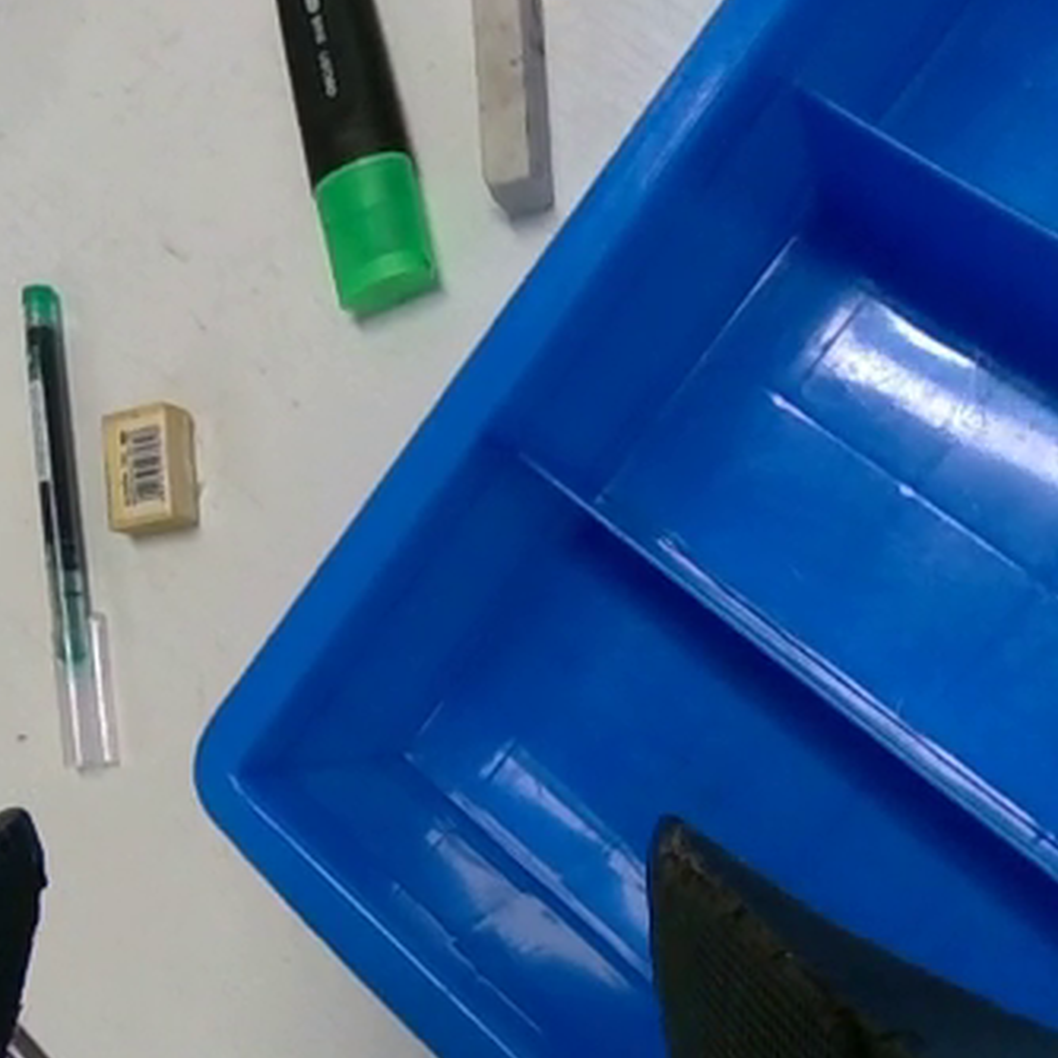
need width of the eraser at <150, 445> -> 2.5 cm.
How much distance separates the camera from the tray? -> 26.7 cm.
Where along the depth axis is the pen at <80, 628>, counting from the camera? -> 35.6 cm.
